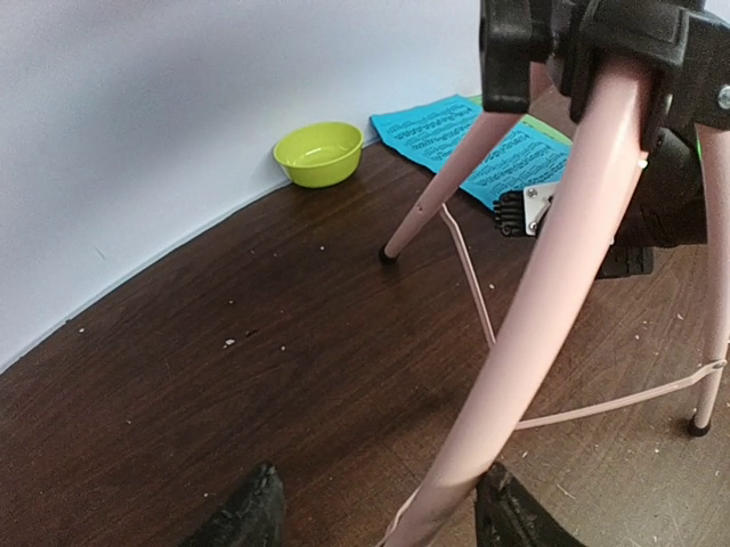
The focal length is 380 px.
<question>If you stood beside the camera facing the same way as the lens, which side is the pink leg seen at (601,171) on, left or right? Return JSON.</question>
<answer>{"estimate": "right"}</answer>
<question>If detections are sorted by top-left-origin y in ascending order, which comes first, the tripod seen at (642,67) or the pink leg seen at (601,171)? Return JSON.</question>
<answer>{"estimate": "the tripod"}</answer>
<question>Which side should I shove the pink leg seen at (601,171) from, right or left, so it slides out of the frame across the closer side edge? Return JSON.</question>
<answer>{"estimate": "left"}</answer>
<question>Scanning the photo from top to bottom, which of the pink leg seen at (601,171) or the tripod seen at (642,67) would you reach first? Return JSON.</question>
<answer>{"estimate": "the tripod"}</answer>
